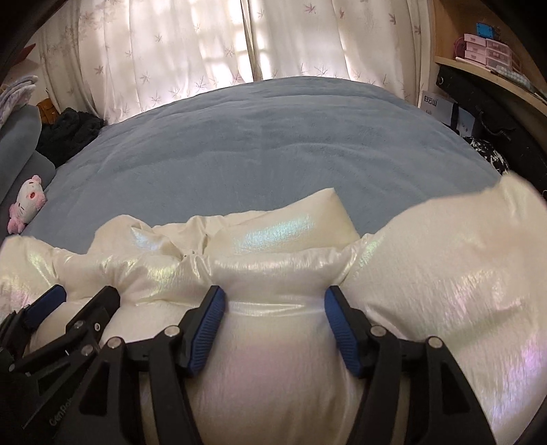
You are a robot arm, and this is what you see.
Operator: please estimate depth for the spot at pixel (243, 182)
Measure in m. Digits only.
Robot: 0.252
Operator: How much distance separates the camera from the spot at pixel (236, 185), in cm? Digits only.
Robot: 25.0
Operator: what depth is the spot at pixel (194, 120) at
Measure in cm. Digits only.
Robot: 44.2
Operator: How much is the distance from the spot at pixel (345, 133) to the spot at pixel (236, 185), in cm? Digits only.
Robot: 21.7
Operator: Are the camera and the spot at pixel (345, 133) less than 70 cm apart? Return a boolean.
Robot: True
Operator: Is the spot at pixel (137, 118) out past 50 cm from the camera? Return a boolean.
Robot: True
